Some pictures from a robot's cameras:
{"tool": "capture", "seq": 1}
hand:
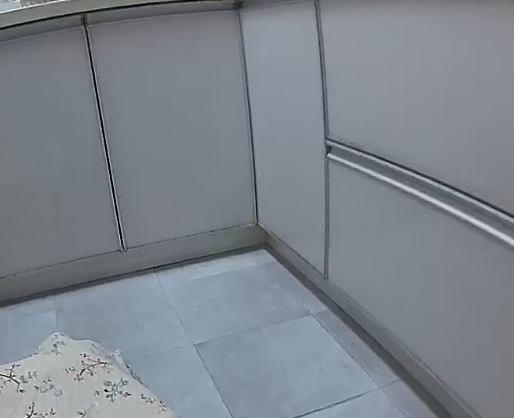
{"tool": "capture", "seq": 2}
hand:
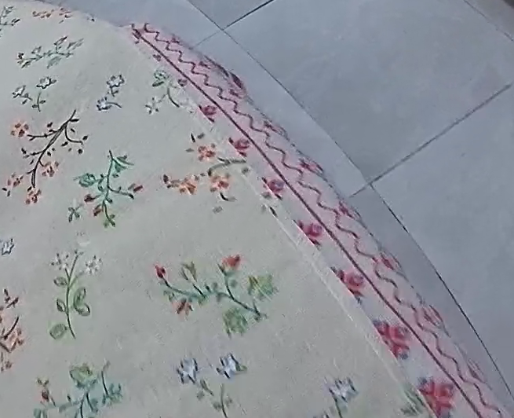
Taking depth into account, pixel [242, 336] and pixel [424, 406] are 3.0 inches apart.
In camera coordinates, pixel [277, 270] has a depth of 7.6 inches.
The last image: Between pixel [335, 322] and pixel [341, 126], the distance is 15.1 inches.
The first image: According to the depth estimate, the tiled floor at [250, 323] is 43.6 inches from the camera.
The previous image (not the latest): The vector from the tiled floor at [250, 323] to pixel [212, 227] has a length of 14.7 inches.
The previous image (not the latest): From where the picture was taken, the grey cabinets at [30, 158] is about 43.9 inches away.
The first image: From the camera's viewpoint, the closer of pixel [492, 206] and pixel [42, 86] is pixel [492, 206].
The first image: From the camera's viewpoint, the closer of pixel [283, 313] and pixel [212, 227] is pixel [283, 313].
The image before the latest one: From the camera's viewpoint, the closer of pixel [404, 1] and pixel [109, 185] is pixel [404, 1].
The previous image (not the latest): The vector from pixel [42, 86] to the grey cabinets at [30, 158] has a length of 7.3 inches.
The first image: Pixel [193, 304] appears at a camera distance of 47.1 inches.
